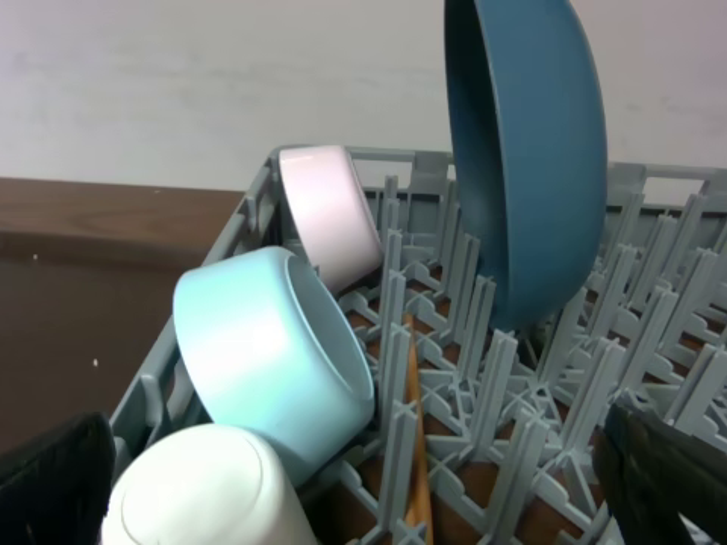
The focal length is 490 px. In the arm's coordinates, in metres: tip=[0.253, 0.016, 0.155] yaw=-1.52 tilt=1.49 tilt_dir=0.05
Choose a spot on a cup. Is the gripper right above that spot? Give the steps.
Cup: pixel (208, 492)
Where the gripper would land: below the picture
Error right in the picture ~ -0.042 m
Error up in the picture ~ 0.031 m
Picture right, in the arm's axes = (cos(yaw), sin(yaw)) = (cos(-1.52), sin(-1.52)) = (0.051, -0.999)
Picture up, in the arm's axes = (-sin(yaw), cos(yaw)) = (0.999, 0.051)
Move = error right * picture right + error up * picture up = -0.042 * (0.051, -0.999) + 0.031 * (0.999, 0.051) = (0.029, 0.044) m
Target = tip + move = (0.253, 0.016) + (0.029, 0.044) = (0.282, 0.060) m
Distance to move = sqrt(0.029**2 + 0.044**2) = 0.053 m
Lined up (within 0.02 m)? 0.053 >= 0.02, so no
